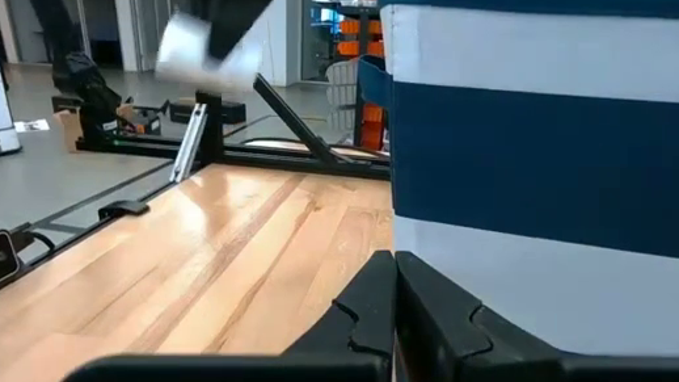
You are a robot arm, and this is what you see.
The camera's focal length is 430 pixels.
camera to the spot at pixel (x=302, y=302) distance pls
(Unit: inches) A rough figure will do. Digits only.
16
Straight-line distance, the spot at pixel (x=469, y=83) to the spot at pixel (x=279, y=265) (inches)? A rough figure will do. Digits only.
13
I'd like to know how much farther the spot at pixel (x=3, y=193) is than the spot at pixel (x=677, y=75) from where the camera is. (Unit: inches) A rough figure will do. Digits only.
106
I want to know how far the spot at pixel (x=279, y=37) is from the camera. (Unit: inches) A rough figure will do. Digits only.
197
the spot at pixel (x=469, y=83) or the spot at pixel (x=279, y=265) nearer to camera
spot at pixel (x=469, y=83)
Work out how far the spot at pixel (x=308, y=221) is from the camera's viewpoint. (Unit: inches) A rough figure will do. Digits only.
23
